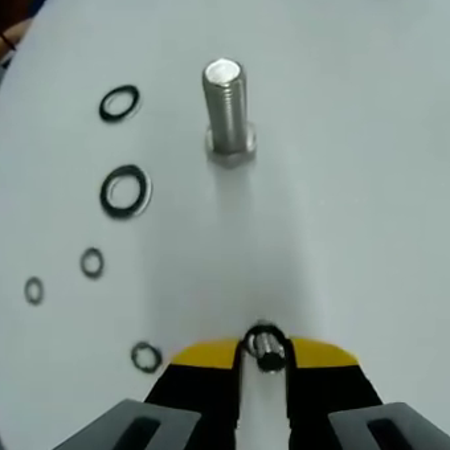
Question: To get the small dark metal washer located at x=129, y=89 over to the large bolt located at x=232, y=142, would it have to go right or left in the image?
Answer: right

Question: Compared with 4 cm, is the large bolt located at x=232, y=142 wider?
Answer: no

